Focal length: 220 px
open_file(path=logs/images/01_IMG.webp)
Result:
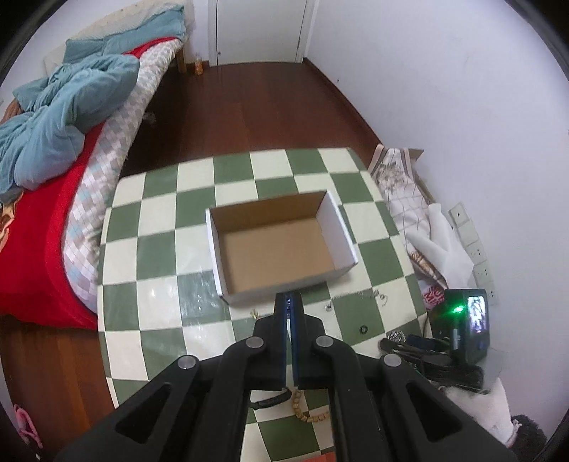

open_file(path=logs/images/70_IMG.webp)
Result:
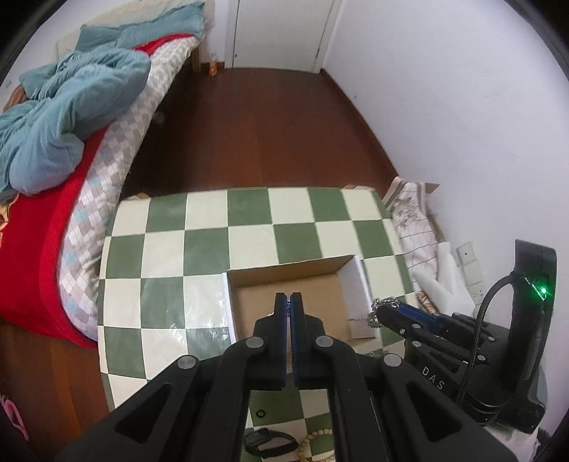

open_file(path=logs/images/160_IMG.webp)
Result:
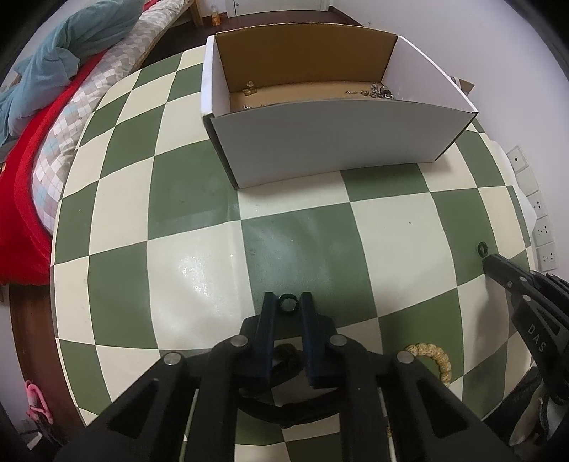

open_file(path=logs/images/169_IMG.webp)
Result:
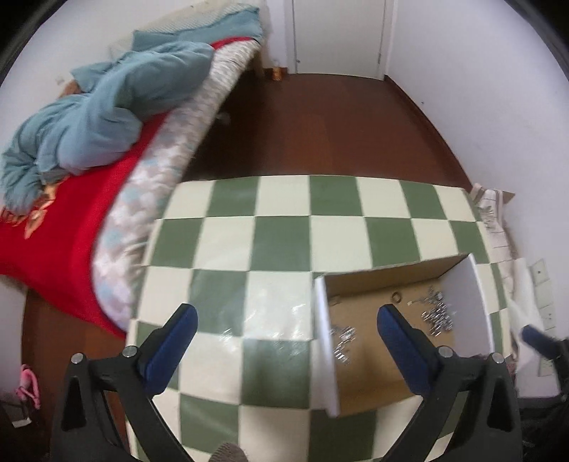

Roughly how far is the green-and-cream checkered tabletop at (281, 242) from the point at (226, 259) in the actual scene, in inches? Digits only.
2.9
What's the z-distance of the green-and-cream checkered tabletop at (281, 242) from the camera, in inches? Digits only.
11.0
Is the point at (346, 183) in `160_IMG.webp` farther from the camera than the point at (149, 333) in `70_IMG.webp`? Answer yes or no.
no
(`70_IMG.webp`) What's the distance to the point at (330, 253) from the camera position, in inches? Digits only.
14.6
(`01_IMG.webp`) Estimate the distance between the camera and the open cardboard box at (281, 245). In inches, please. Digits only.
13.7
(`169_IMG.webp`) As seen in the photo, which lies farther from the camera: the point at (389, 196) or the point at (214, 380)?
point at (389, 196)
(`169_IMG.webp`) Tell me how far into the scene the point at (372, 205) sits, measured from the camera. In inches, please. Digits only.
11.8
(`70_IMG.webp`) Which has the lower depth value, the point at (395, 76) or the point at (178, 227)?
point at (178, 227)
